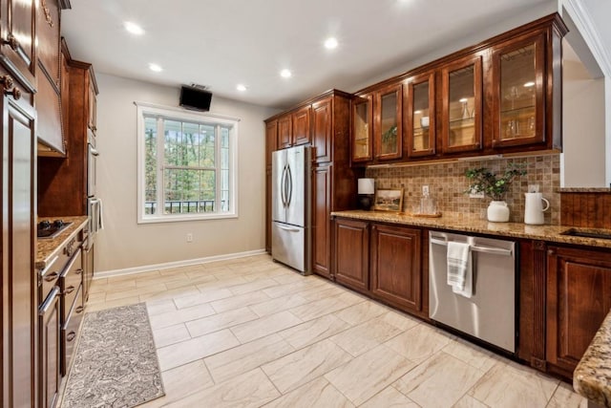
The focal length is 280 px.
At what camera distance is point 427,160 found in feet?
9.48

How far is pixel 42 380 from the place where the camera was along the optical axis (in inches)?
47.0

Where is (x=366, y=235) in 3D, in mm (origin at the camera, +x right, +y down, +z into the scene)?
(674, 350, 3131)

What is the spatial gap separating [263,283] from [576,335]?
2.91 meters

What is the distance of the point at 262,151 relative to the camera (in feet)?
16.7

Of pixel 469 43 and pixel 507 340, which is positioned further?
pixel 469 43

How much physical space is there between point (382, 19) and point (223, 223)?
3609mm

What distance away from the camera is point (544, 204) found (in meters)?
2.37

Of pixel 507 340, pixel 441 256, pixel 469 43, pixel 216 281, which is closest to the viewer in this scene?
pixel 507 340

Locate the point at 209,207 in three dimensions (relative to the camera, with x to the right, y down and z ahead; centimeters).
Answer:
(-162, 6, 477)

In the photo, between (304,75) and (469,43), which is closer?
(469,43)

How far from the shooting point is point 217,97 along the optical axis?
15.0 ft

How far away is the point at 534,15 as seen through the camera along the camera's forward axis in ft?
7.68

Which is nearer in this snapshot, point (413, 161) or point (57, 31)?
point (57, 31)

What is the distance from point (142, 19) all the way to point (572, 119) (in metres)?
4.73

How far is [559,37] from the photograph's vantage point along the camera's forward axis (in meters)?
2.17

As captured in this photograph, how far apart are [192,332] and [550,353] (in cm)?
264

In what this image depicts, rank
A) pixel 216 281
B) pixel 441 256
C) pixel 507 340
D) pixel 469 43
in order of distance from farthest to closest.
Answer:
pixel 216 281
pixel 469 43
pixel 441 256
pixel 507 340

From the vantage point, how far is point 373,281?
3053 millimetres

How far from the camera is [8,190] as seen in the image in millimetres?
828

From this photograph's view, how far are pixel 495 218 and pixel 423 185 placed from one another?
0.89 meters

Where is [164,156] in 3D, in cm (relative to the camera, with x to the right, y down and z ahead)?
(-215, -73, 430)

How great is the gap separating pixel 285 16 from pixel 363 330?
2.85 metres
